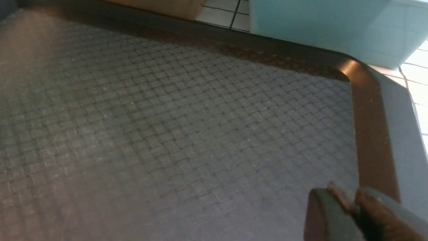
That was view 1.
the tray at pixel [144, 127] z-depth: 29.8cm
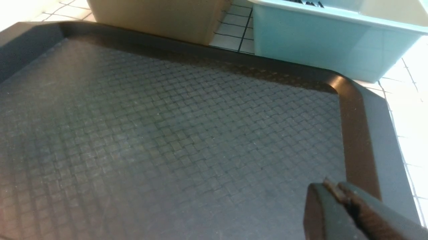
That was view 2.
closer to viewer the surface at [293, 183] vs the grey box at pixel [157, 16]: the surface at [293, 183]
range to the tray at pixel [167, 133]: 29.9cm
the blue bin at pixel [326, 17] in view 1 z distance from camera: 35.6cm
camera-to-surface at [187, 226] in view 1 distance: 24.2cm
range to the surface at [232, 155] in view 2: 28.6cm
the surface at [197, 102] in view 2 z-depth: 33.5cm
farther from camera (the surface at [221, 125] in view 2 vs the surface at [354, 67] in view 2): the surface at [354, 67] in view 2
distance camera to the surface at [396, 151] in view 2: 26.9cm
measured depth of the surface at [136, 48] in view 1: 37.2cm
